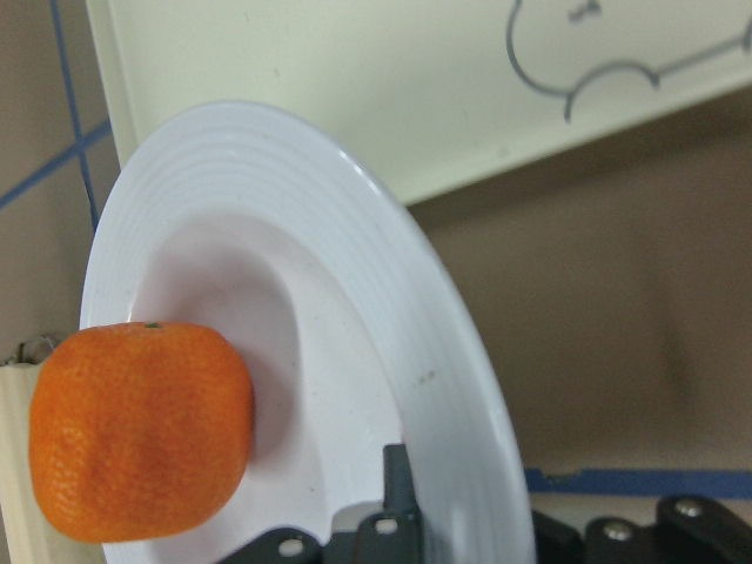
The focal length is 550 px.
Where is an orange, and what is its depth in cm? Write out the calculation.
Pixel: (142, 422)
Opposite edges: (141, 323), (141, 538)
Apparent span = 538 - 323 = 215 px
Physical span ~ 6.4 cm
Distance = focal length * physical span / apparent span = 550 * 6.4 / 215 = 16.4 cm
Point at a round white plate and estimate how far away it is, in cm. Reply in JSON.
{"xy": [243, 228], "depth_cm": 15.2}
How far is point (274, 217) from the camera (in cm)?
13.5
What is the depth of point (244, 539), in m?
0.190
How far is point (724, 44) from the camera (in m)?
0.165
